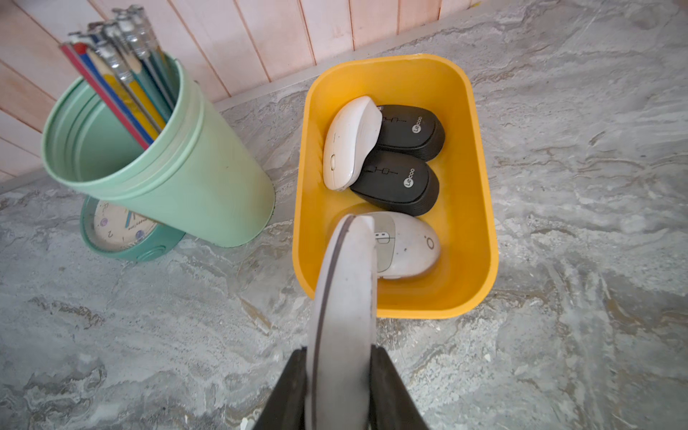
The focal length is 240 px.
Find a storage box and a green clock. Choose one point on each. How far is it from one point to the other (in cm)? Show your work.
Storage box: pixel (473, 209), depth: about 20.1 cm
Green clock: pixel (119, 227), depth: about 27.1 cm
Offset across the image: about 35.9 cm
Depth offset = 27.1 - 20.1 = 7.0 cm
Total distance = sqrt(offset across the image^2 + depth offset^2) = sqrt(35.9^2 + 7.0^2) = 36.6 cm
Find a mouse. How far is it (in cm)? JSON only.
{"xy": [411, 246], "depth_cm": 21.5}
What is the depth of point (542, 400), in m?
0.202
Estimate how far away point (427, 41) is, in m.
0.329
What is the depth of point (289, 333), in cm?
24.5
